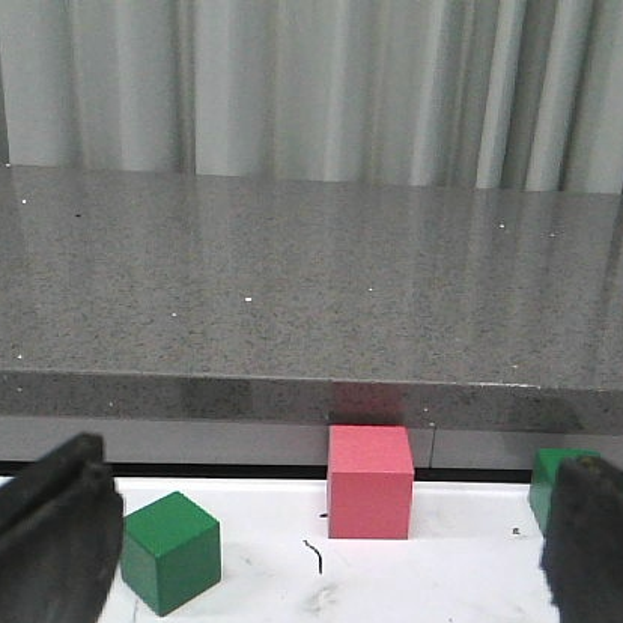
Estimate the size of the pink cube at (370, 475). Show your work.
Real span ≈ 8.2 cm
Opposite edges: (370, 426), (370, 537)
Span in the image = 537 - 426 = 111 px
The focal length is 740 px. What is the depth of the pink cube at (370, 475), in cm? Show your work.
Depth = focal length * real span / span in the image = 740 * 8.2 / 111 = 54.7 cm
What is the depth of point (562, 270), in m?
0.821
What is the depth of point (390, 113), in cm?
113.5
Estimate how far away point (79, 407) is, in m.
0.572
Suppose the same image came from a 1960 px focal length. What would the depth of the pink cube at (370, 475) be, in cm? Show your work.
Depth = focal length * real span / span in the image = 1960 * 8.2 / 111 = 144.8 cm
